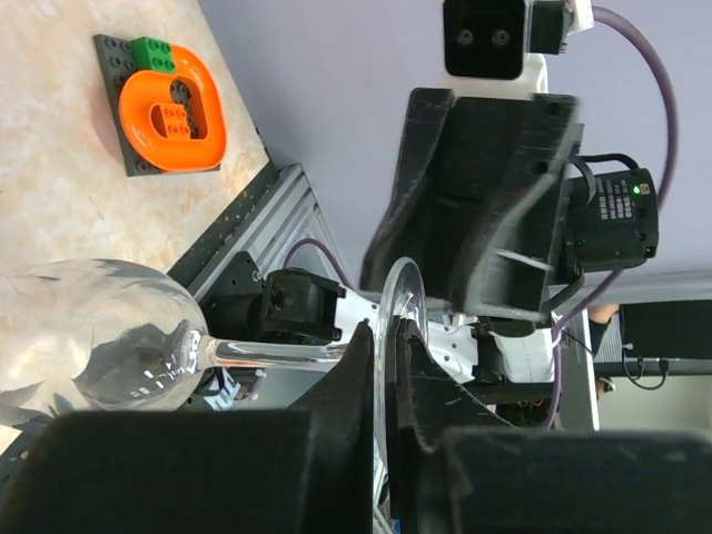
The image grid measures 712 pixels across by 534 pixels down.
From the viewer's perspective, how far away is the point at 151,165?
48.5 centimetres

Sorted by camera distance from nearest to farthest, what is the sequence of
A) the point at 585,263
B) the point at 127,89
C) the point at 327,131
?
the point at 585,263 < the point at 127,89 < the point at 327,131

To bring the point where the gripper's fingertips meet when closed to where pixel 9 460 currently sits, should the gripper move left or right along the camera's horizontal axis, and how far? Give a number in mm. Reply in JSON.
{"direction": "left", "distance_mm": 257}

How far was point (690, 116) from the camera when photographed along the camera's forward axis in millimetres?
556

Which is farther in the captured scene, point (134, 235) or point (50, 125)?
point (134, 235)

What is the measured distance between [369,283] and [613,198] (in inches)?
7.00

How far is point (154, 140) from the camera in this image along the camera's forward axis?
0.469 m

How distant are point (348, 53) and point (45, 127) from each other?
38.2cm

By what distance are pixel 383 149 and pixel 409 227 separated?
53.5cm

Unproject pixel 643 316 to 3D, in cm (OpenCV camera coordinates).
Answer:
(51.4, 8.8, 82.0)

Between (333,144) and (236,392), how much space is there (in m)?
0.383

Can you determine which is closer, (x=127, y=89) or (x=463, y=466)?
(x=463, y=466)

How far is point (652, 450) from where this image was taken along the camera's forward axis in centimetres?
3.1

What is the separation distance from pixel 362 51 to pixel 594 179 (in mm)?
448

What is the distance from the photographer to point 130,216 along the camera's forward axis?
0.469 meters

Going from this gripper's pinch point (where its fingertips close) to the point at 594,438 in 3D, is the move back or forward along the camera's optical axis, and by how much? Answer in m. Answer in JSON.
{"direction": "back", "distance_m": 0.117}

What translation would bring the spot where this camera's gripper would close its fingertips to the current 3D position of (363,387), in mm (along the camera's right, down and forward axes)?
(-9, 3, -58)

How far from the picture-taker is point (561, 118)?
201 millimetres

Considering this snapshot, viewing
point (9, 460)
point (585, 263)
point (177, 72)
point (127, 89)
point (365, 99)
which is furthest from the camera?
point (365, 99)

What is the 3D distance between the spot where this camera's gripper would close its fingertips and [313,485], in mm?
115

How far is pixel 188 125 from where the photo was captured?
1.722ft

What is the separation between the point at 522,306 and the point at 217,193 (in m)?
0.468

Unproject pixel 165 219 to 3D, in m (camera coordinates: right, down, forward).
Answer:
(-0.195, -0.049, 0.507)

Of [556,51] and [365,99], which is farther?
[365,99]

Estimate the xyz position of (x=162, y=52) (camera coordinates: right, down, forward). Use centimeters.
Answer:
(-19.0, -21.2, 48.6)

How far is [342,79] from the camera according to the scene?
0.667 metres

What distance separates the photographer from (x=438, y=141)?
0.771ft
